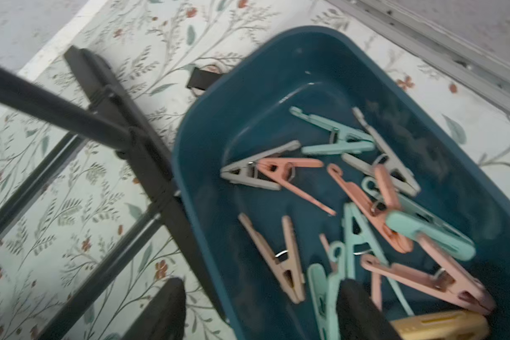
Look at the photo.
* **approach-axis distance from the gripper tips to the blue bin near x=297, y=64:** 18.8 cm
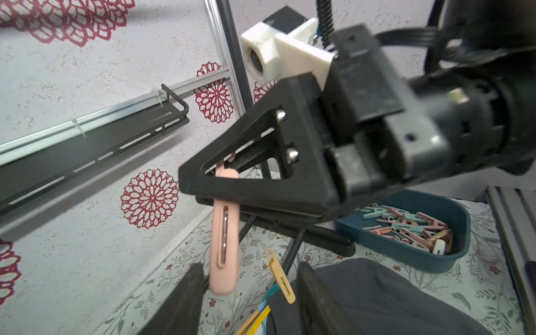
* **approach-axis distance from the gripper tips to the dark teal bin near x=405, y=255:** 19.3 cm
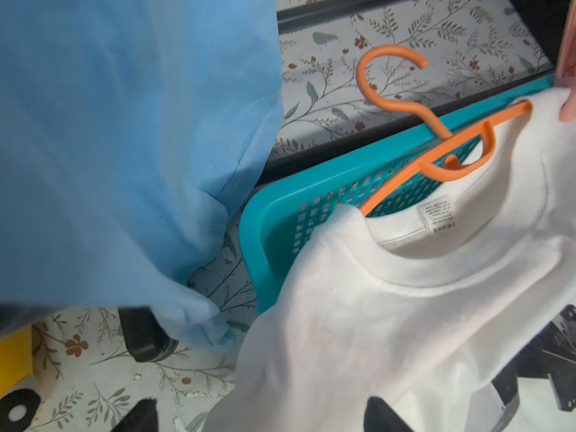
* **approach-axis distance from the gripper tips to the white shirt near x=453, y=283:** 8.3 cm
